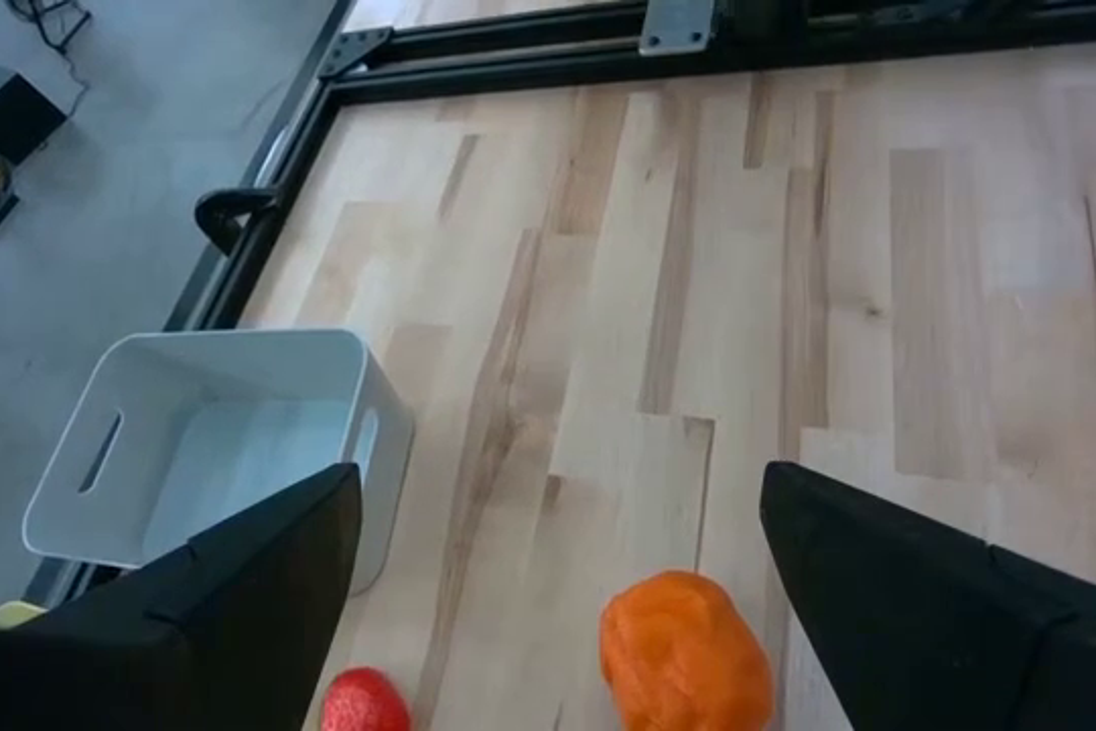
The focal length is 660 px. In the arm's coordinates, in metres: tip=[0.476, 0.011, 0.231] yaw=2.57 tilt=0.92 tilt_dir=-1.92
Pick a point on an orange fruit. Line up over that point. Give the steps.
Orange fruit: at (682, 650)
Spot straight below the gripper: (663, 645)
Gap right in the image ≈ 0.007 m
Gap up in the image ≈ -0.002 m
Image right, in the arm's axes = (cos(yaw), sin(yaw)) = (cos(2.57), sin(2.57)) = (-0.841, 0.541)
Image up, in the arm's axes = (-sin(yaw), cos(yaw)) = (-0.541, -0.841)
Move = gap right · image right + gap up · image up = 0.007 · (-0.841, 0.541) + (-0.002) · (-0.541, -0.841) = (-0.005, 0.005) m
Target = tip + move = (0.476, 0.011) + (-0.005, 0.005) = (0.471, 0.016) m
Length of the move = √((-0.005)² + 0.005²) = 0.007 m
Already lined up (within 0.02 m)? 0.007 < 0.02, so yes
